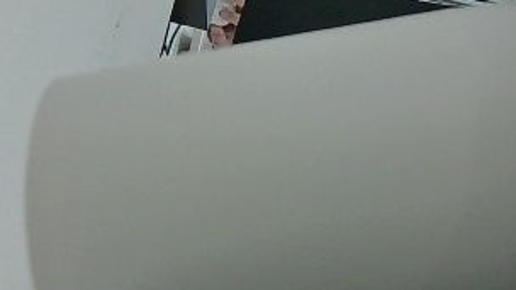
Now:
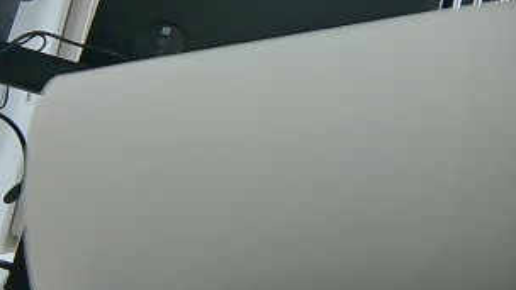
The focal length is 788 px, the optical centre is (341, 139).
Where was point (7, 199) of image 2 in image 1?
out of view
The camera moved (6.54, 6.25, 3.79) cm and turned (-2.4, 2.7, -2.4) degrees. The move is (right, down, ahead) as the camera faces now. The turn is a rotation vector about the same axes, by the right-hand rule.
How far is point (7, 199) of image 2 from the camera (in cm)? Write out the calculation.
In image 1: out of view, so can't triangulate
Depth ≈ 91.8 cm
